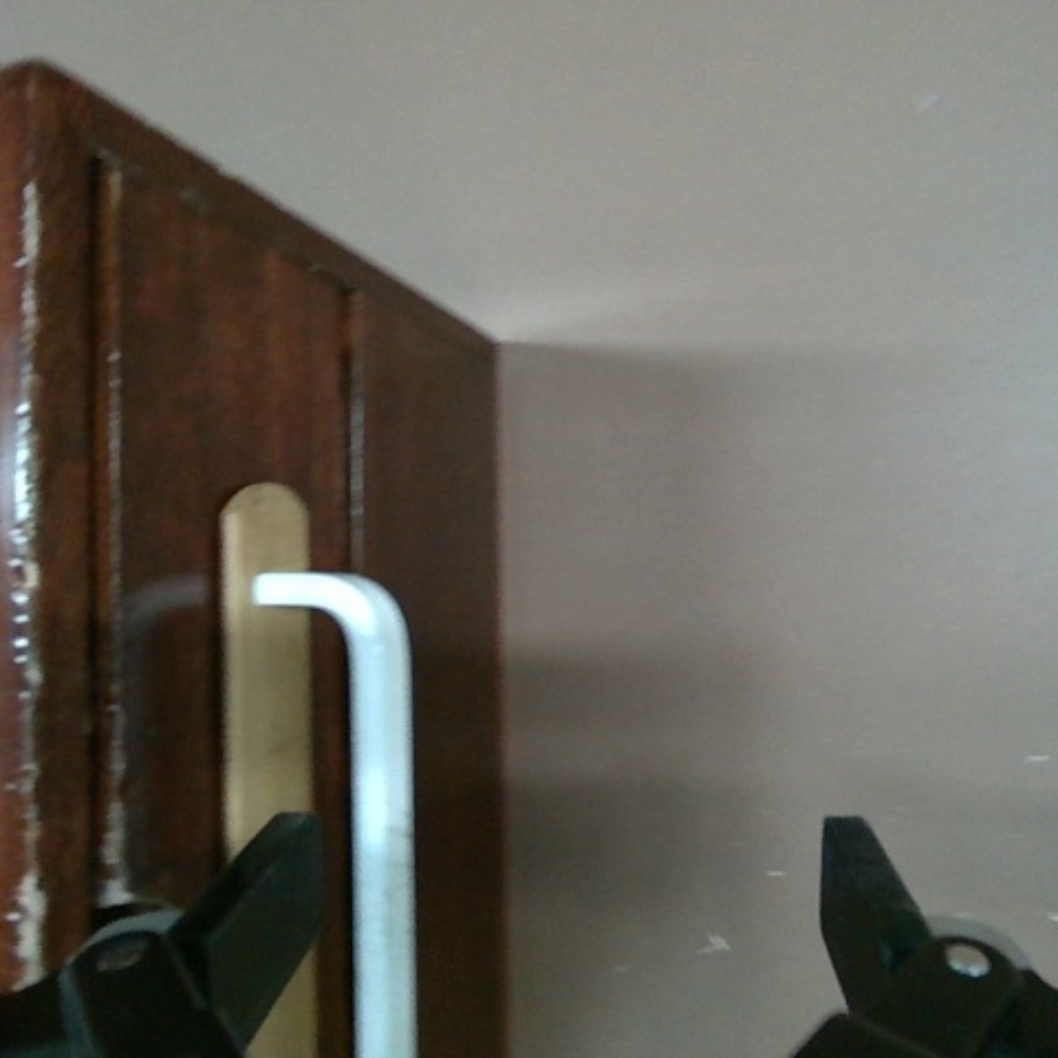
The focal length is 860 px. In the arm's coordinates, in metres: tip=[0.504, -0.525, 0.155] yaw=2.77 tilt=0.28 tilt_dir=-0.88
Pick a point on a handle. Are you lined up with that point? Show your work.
Handle: pixel (369, 618)
Where the gripper would land: (702, 720)
Error right in the image ≈ -0.045 m
Error up in the image ≈ 0.047 m
Image right, in the arm's axes = (cos(yaw), sin(yaw)) = (cos(2.77), sin(2.77)) = (-0.932, 0.363)
Image up, in the arm's axes = (-sin(yaw), cos(yaw)) = (-0.363, -0.932)
Move = error right × image right + error up × image up = -0.045 × (-0.932, 0.363) + 0.047 × (-0.363, -0.932) = (0.025, -0.060) m
Target = tip + move = (0.504, -0.525) + (0.025, -0.060) = (0.529, -0.585) m
Distance to move = √(0.025² + (-0.060)²) = 0.065 m
Lined up (within 0.02 m)? 0.065 ≥ 0.02, so no
